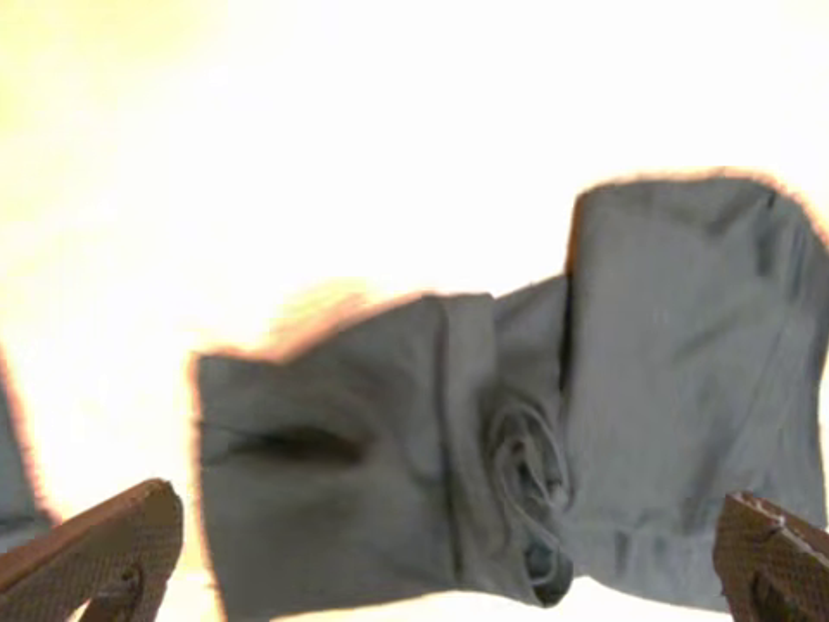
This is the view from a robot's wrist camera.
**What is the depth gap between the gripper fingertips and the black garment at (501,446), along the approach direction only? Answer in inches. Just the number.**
5.9

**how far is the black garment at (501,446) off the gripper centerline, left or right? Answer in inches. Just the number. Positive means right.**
+1.0

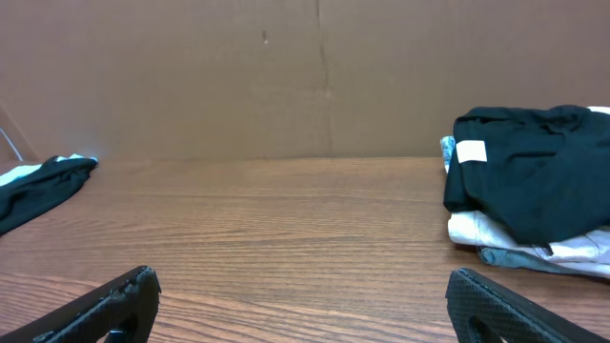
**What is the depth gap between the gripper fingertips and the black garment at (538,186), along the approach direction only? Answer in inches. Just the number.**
7.5

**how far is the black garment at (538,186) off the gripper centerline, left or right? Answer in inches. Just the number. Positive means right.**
+8.9

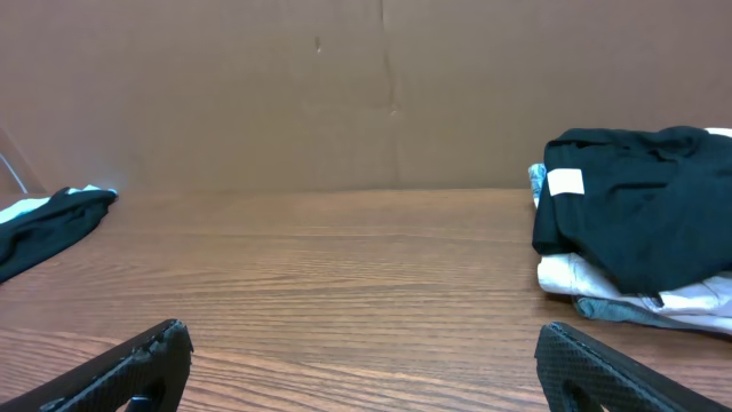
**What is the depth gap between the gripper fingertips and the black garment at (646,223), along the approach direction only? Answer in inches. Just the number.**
7.5

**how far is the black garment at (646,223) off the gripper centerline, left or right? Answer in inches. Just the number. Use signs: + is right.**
+8.9

